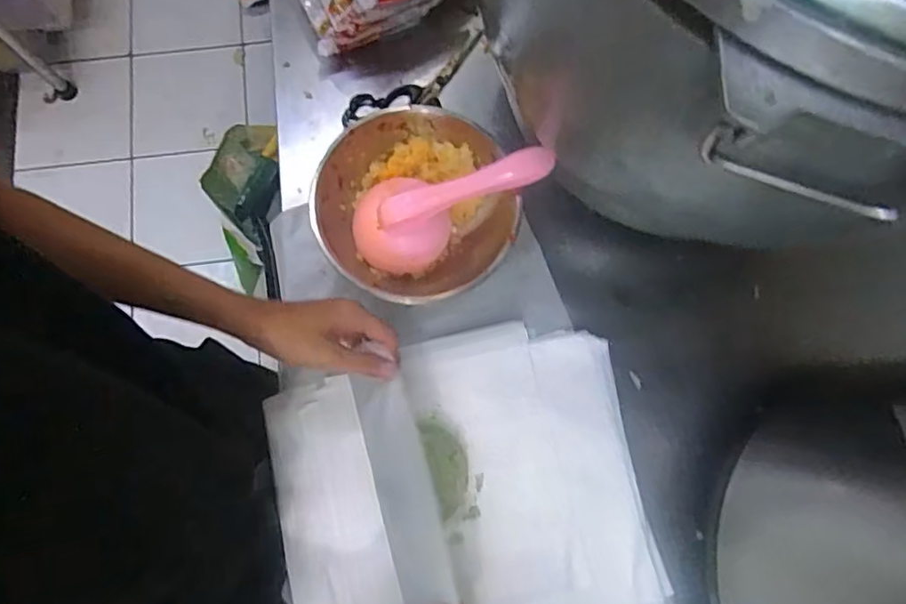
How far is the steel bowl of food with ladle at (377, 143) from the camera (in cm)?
59.8
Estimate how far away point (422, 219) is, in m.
0.54
